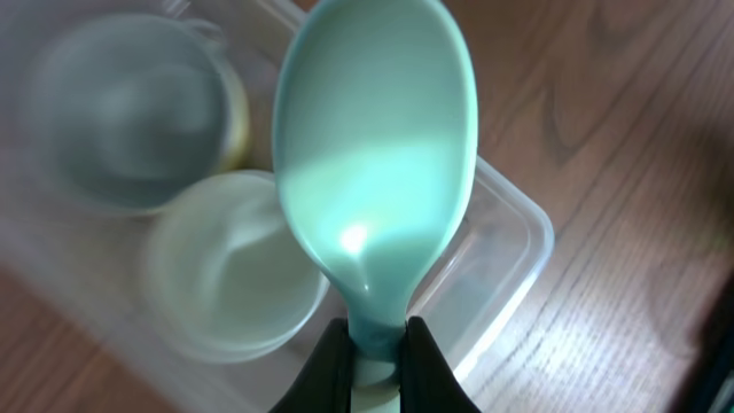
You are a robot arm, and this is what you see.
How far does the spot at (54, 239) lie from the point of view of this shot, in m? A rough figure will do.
approx. 0.28 meters
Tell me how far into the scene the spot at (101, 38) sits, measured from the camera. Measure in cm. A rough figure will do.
approx. 27 centimeters
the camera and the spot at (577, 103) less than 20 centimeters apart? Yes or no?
no
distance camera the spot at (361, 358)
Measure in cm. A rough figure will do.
approx. 9 centimeters
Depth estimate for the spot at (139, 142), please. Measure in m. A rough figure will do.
approx. 0.28 meters
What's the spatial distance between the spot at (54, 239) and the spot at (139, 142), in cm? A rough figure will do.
approx. 10 centimeters
